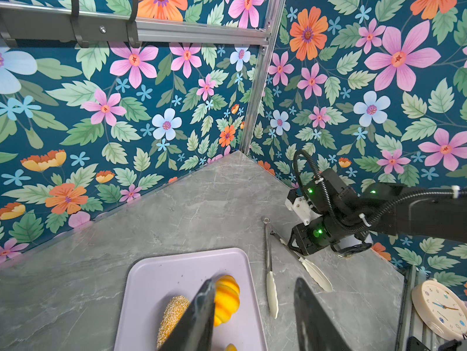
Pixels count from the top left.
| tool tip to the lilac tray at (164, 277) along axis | 24 centimetres. |
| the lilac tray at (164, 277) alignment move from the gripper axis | 20 centimetres left, 29 centimetres down. |
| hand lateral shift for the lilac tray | 20 centimetres left. |
